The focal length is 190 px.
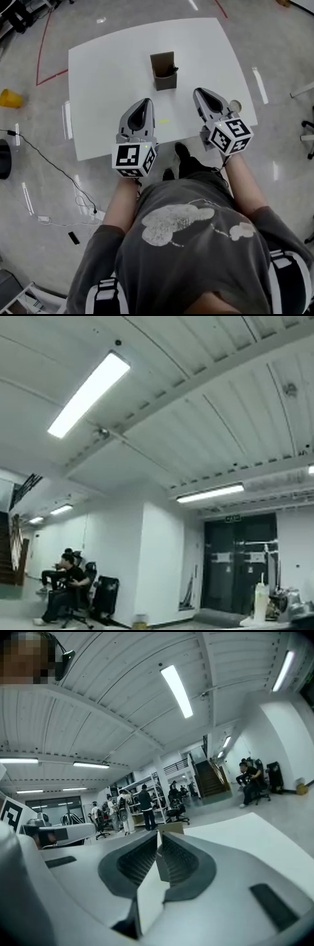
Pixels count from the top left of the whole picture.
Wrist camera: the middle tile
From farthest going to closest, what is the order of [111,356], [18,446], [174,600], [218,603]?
[218,603]
[174,600]
[18,446]
[111,356]

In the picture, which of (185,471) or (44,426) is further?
(185,471)

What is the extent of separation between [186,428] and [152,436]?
1.541 feet

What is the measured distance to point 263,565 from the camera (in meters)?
4.214

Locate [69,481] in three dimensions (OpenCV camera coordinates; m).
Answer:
(-1.640, 0.099, 3.478)

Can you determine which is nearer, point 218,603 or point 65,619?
point 65,619

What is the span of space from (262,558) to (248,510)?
113.5 centimetres

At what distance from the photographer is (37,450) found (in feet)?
9.515

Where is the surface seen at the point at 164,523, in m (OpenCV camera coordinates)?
(0.167, 0.989, 3.889)

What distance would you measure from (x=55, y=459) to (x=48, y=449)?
0.320m

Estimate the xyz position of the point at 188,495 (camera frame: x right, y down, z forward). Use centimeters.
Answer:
(55.9, 38.3, 358.9)

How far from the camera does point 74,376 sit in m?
1.900

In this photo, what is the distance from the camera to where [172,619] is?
3.401 meters

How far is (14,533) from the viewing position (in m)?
3.648

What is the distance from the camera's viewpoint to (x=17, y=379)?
175.5 centimetres

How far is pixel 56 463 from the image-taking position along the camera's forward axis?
10.800 feet

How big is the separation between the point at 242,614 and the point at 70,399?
5298 mm

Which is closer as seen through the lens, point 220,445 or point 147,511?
point 220,445

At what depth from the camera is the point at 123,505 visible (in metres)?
3.824

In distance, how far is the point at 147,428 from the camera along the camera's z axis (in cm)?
270.5

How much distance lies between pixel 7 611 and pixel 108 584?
1.870 metres

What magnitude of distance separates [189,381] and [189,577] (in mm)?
4190

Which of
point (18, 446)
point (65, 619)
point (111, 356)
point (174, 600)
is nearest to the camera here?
point (111, 356)
